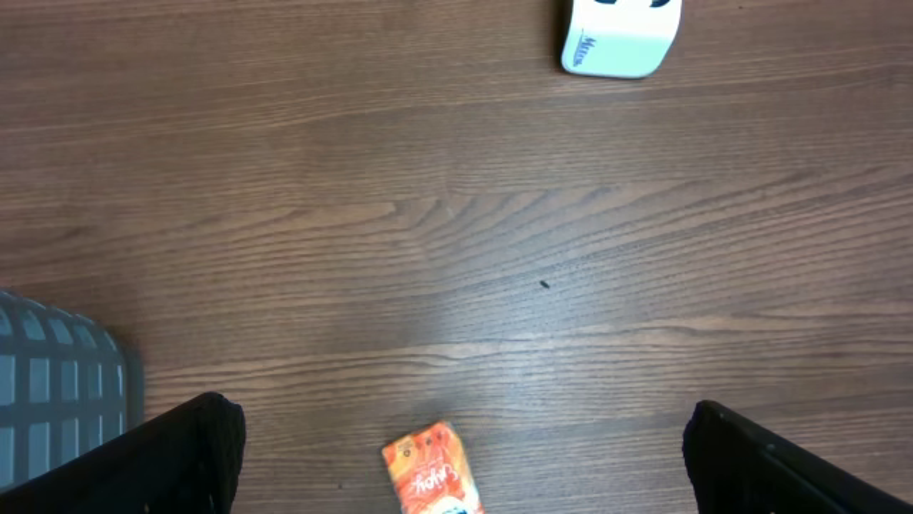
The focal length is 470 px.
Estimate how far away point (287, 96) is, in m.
0.418
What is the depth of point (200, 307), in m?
0.371
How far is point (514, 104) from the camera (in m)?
0.422
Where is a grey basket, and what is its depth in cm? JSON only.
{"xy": [72, 376], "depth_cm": 26.0}
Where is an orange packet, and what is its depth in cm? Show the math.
Pixel: (425, 457)
Edge pixels: (395, 489), (468, 465)
Span in the image = √((468 - 395)² + (489 - 465)²) = 77 px
Real span ≈ 5.3 cm
Distance from the camera = focal length × real span / span in the image = 470 × 5.3 / 77 = 32.4 cm
